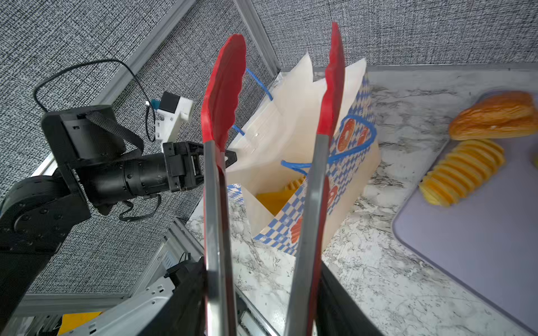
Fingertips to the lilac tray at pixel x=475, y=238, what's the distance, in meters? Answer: 0.437 metres
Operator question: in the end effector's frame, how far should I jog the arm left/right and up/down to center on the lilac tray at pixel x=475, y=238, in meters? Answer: 0.365 metres to the right and 0.165 metres down
